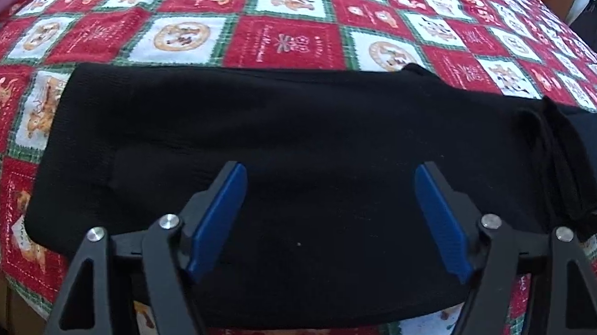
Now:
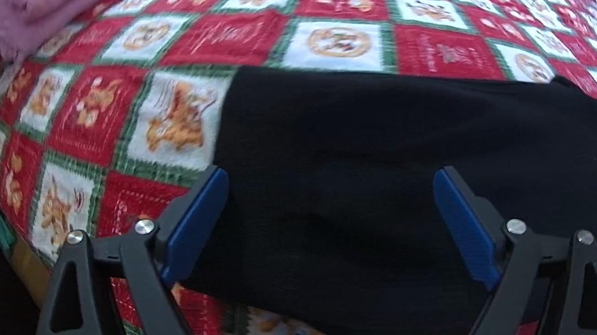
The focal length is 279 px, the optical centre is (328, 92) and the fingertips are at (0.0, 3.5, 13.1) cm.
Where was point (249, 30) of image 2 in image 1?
[113, 29]
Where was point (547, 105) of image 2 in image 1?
[381, 96]
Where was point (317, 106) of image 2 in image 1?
[122, 96]
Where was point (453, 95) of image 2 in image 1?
[242, 85]
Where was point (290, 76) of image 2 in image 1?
[109, 71]
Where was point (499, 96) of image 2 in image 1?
[312, 86]
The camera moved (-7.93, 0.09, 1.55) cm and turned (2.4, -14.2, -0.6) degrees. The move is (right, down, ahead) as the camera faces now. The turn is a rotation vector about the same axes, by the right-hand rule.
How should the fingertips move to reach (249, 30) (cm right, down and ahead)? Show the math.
Same point in image 1: (113, 29)
Lens distortion: too large to triangulate
Depth by eye ≈ 23.5 cm
Right of the camera ≈ -6.9 cm
Down from the camera ≈ -5.5 cm
Offset = (right, down, depth) − fingertips = (-6.9, -5.5, 23.5) − (0.0, 3.5, 13.1) = (-6.9, -9.0, 10.4) cm
Between the fingers? no
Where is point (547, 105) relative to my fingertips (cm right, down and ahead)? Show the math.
Same point in image 1: (381, 96)
Lens distortion: too large to triangulate
Depth by eye ≈ 15.6 cm
Right of the camera ≈ 15.9 cm
Down from the camera ≈ 1.0 cm
Offset = (right, down, depth) − fingertips = (15.9, 1.0, 15.6) − (0.0, 3.5, 13.1) = (15.9, -2.5, 2.5) cm
Between the fingers? no
